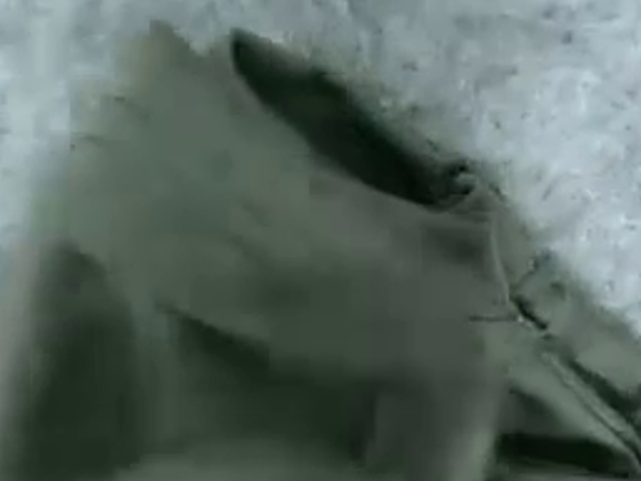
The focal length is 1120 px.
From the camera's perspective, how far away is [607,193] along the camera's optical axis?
19.9cm

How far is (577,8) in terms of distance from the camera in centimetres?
19.8

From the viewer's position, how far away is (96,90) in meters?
0.207

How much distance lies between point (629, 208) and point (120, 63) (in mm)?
94

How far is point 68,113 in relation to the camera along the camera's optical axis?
208 mm

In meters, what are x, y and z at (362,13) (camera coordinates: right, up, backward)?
(0.008, 0.039, -0.202)

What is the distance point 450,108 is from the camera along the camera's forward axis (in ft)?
0.659

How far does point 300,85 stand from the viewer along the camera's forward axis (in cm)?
20.2

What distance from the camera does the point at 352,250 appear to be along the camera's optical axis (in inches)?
7.09

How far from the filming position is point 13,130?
0.209 meters

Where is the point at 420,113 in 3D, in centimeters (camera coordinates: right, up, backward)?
(1.8, 2.2, -20.2)

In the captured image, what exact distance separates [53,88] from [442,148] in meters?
0.070

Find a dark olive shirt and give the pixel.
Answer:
[215,355]
